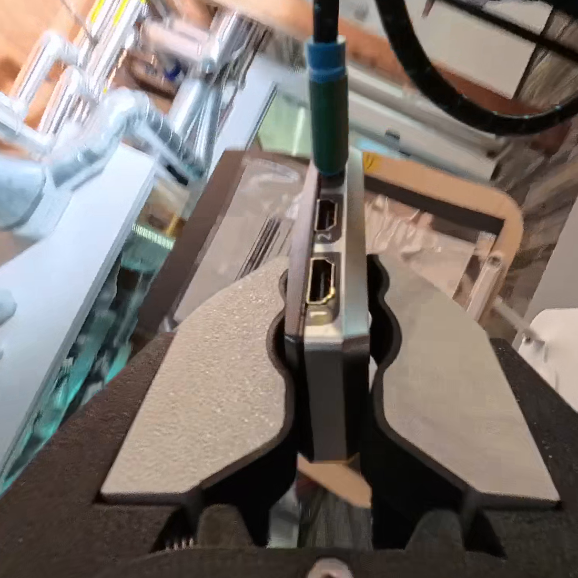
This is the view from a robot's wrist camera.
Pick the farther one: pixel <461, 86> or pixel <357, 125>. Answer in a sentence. Of the pair pixel <461, 86> and pixel <357, 125>, the one farther out is pixel <357, 125>.
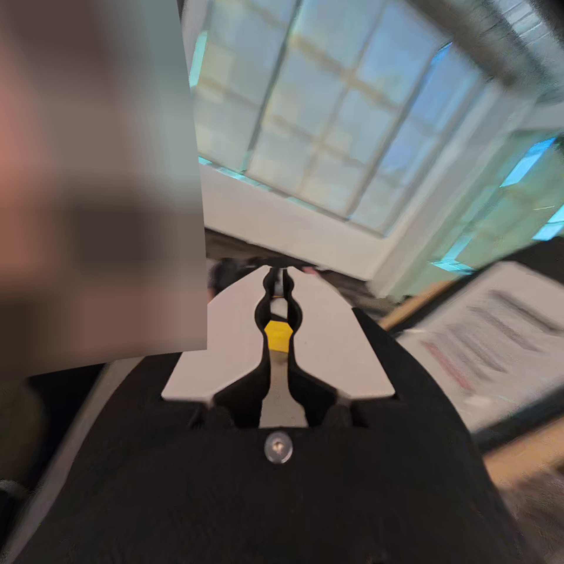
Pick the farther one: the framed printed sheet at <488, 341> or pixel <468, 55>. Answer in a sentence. Of the pair the framed printed sheet at <488, 341> and pixel <468, 55>, the one farther out is pixel <468, 55>.
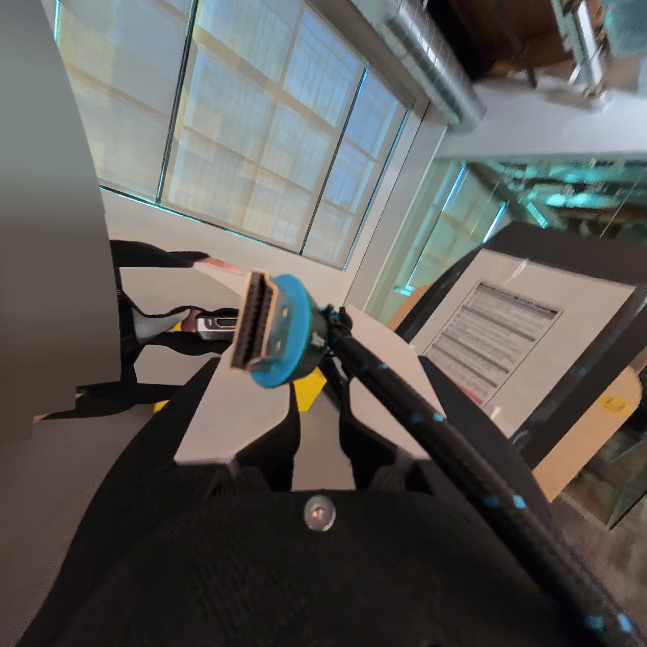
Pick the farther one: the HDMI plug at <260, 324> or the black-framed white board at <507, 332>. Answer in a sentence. Of the pair the HDMI plug at <260, 324> and the black-framed white board at <507, 332>, the one farther out is the black-framed white board.
